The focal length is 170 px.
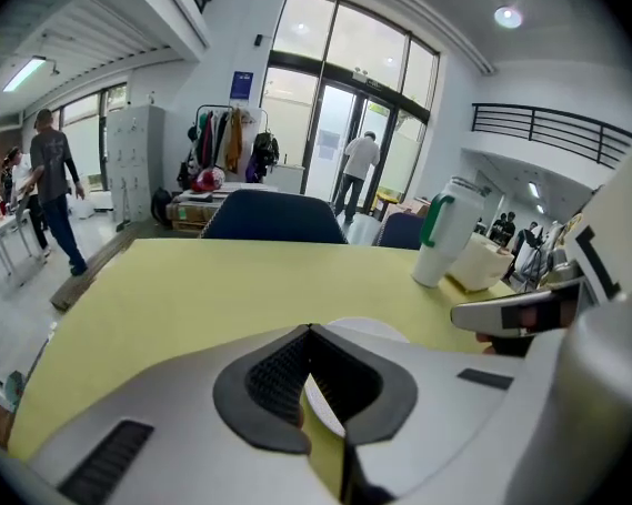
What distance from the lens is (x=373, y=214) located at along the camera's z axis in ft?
12.244

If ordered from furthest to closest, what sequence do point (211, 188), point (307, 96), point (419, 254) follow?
point (307, 96) → point (211, 188) → point (419, 254)

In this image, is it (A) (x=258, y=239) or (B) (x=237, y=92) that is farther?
(B) (x=237, y=92)

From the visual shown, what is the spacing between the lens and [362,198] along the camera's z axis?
3.678m

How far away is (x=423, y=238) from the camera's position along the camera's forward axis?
0.303 m

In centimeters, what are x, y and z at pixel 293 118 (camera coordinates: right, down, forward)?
(-36.6, -237.0, 244.4)

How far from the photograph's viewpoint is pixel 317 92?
225.8 centimetres

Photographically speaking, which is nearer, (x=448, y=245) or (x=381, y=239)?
(x=448, y=245)

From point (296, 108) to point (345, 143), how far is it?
1.154 m

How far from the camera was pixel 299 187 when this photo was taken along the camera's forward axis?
2.639 metres

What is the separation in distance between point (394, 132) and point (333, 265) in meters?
4.026

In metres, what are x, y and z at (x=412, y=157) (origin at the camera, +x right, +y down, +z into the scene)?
(2.291, -2.203, 3.320)

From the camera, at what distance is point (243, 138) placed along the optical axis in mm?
1958

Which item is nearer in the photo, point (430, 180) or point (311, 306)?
point (311, 306)

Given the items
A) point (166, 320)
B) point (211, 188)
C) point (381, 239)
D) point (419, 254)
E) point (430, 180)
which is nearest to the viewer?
point (166, 320)

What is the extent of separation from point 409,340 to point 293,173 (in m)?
2.710

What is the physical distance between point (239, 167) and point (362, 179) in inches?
79.82

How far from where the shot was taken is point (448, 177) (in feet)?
11.347

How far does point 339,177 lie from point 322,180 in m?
0.362

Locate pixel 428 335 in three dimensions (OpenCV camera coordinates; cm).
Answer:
(18.6, 13.9, 23.8)

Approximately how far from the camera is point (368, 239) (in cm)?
254.0

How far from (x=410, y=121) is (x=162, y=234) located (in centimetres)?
489.0

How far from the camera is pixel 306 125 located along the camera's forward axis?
2.567 metres
